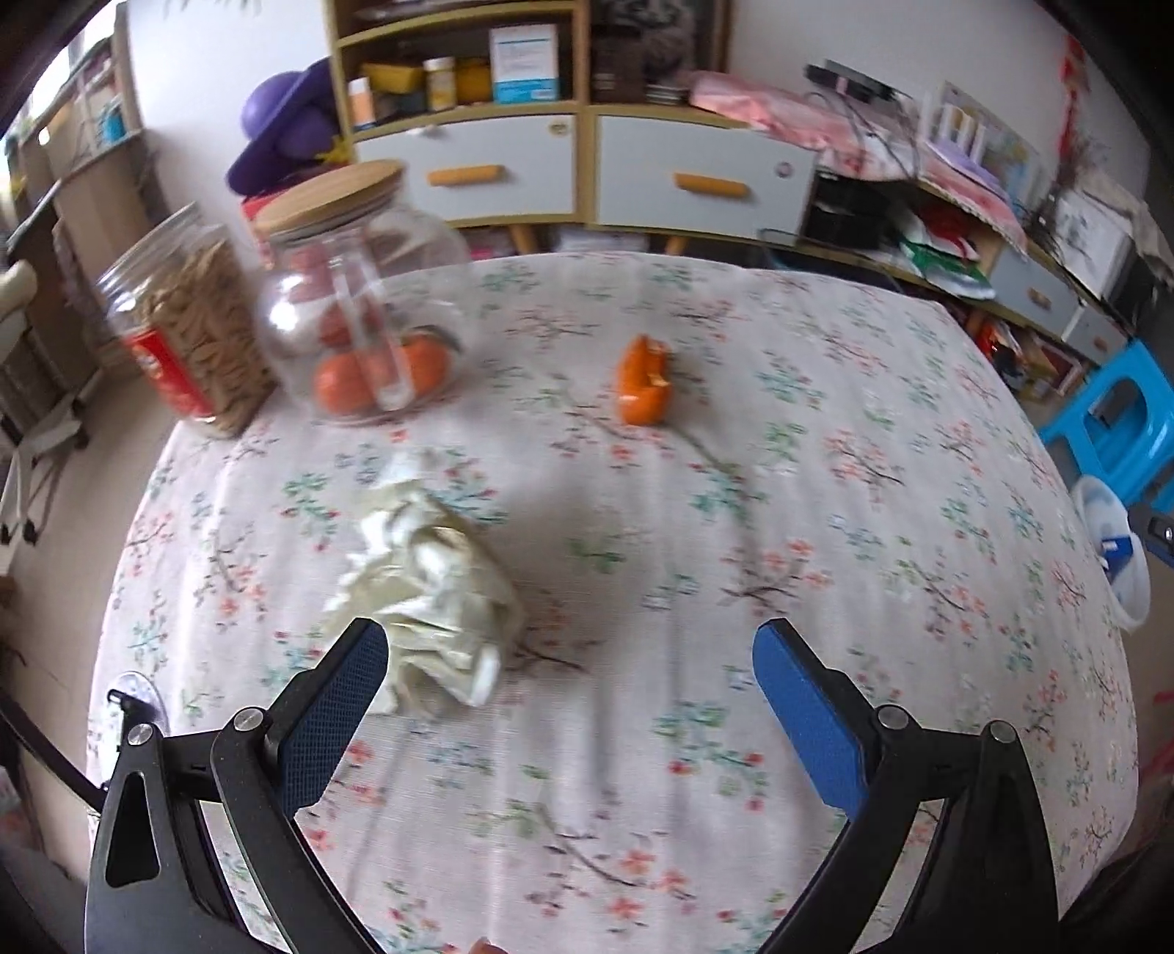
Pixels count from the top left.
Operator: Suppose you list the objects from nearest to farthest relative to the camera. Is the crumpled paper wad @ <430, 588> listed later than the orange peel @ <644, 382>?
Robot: No
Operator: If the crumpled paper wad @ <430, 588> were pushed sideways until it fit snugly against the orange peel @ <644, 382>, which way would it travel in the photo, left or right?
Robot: Right
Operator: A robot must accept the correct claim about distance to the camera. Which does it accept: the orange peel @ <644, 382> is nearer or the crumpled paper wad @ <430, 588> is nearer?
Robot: The crumpled paper wad is nearer
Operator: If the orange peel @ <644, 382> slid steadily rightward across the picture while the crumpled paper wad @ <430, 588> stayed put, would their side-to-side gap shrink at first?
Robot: No
